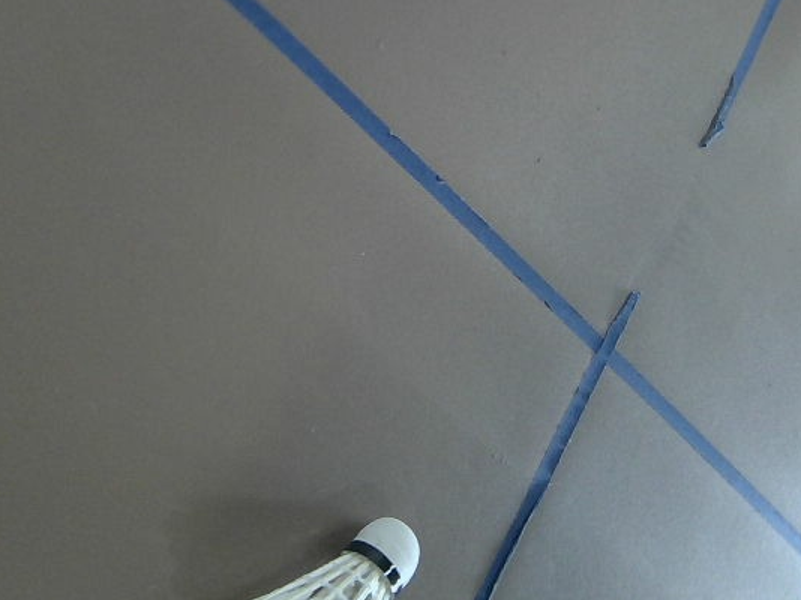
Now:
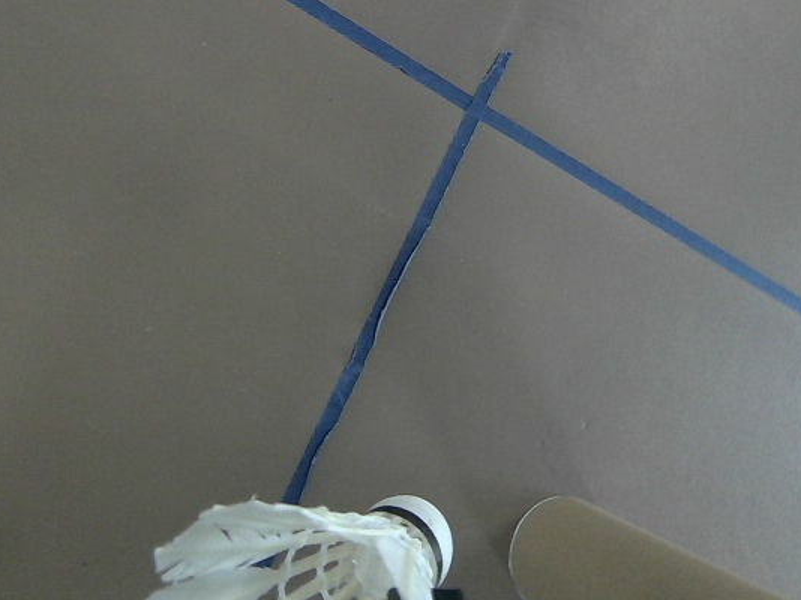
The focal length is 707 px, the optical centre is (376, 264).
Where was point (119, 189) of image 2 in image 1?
[240, 425]
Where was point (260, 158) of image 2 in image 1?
[398, 394]
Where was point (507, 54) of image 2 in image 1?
[637, 295]
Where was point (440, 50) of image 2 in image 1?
[580, 284]
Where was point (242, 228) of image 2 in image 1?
[368, 479]
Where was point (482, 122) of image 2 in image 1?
[608, 367]
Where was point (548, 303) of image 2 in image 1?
[641, 569]
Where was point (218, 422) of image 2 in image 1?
out of view
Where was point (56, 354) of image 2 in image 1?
out of view
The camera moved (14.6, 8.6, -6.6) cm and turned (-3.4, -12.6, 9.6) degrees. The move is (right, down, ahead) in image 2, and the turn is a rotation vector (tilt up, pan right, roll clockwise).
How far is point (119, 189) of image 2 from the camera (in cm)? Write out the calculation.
Same point in image 1: (240, 425)
Lens distortion: small
Corrected for the turn = (240, 425) rotated by (3.4, 12.6, -9.6) degrees = (422, 387)
Parallax in x = 422 - 119 = 303 px
Pixels from centre = 422 - 376 = 46 px
Depth = (focal length · move right - pixels from centre · move ahead) / parallax = (707 · 14.6 - 46 · (-6.6)) / 303 = (10322.2 - (-303.6)) / 303 = 10625.8 / 303 = 35.1 cm
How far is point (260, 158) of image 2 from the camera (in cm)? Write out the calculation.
Same point in image 1: (398, 394)
Lens distortion: small
Corrected for the turn = (398, 394) rotated by (3.4, 12.6, -9.6) degrees = (574, 336)
Parallax in x = 574 - 260 = 314 px
Pixels from centre = 574 - 376 = 198 px
Depth = (focal length · move right - pixels from centre · move ahead) / parallax = (707 · 14.6 - 198 · (-6.6)) / 314 = (10322.2 - (-1306.8)) / 314 = 11629 / 314 = 37.0 cm
